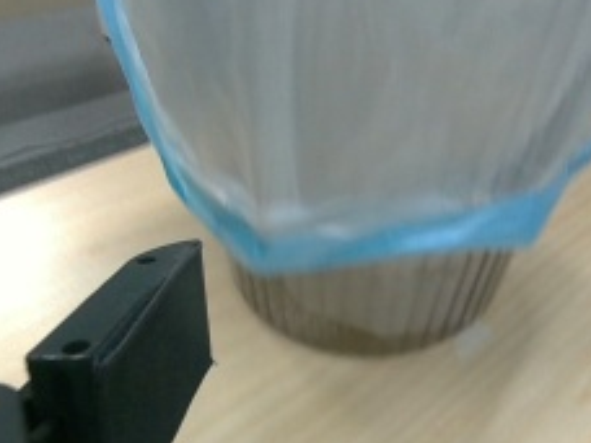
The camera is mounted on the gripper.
Looking at the spot at (550, 265) and the spot at (382, 79), what sits nearer the lens is the spot at (382, 79).
When the bag at (377, 68) and the spot at (405, 229) are compared by distance to the camera, the closer is the bag at (377, 68).
The spot at (187, 366) and the spot at (92, 156) differ in depth, and the closer of them is the spot at (187, 366).
